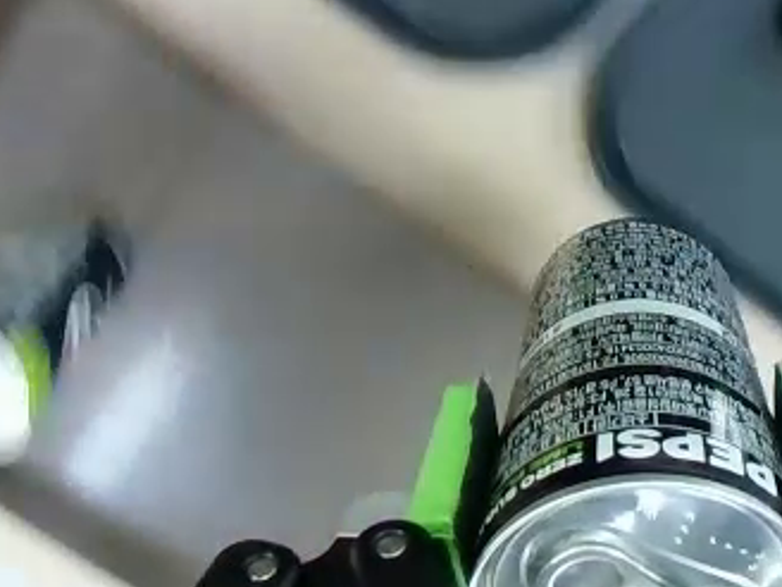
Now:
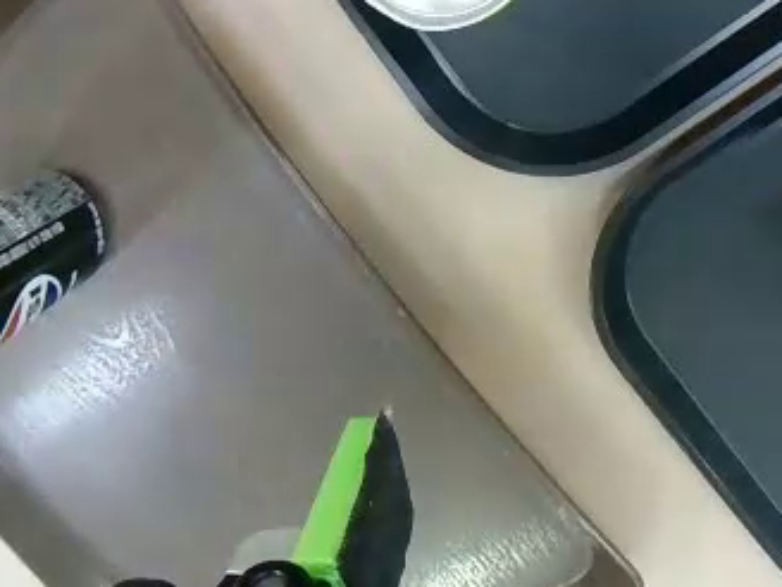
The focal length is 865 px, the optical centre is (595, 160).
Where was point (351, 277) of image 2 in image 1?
[368, 221]
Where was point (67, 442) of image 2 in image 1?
[144, 470]
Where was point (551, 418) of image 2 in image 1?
hidden
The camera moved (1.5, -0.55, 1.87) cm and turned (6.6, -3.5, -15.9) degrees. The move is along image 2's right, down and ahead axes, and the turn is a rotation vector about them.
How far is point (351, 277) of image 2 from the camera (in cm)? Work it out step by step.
Same point in image 1: (368, 221)
Lens distortion: too large to triangulate
Depth by eye ≈ 33.3 cm
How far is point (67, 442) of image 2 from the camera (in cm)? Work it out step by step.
Same point in image 1: (144, 470)
Lens distortion: too large to triangulate
Depth by eye ≈ 35.5 cm
